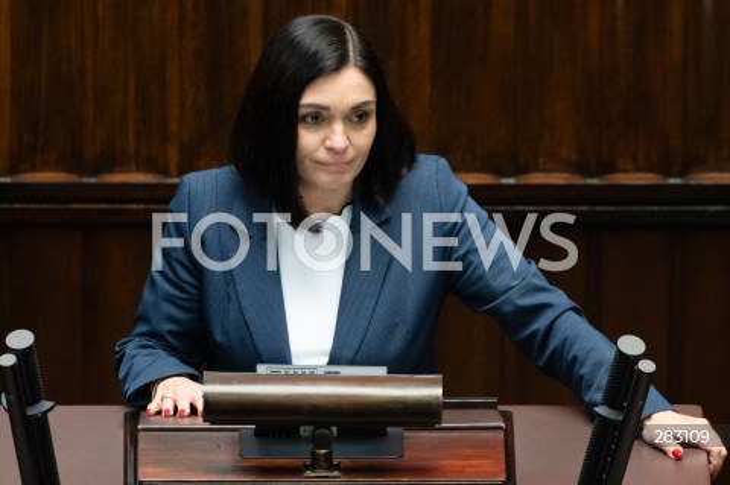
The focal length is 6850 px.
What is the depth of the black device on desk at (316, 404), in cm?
902.4
